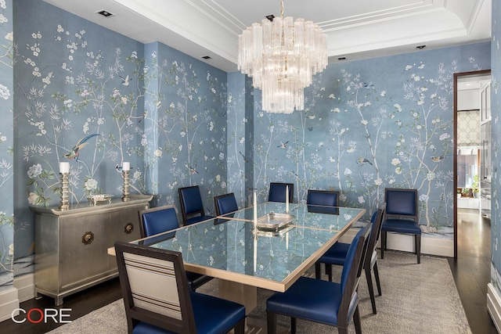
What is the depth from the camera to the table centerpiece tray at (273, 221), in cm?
274.2
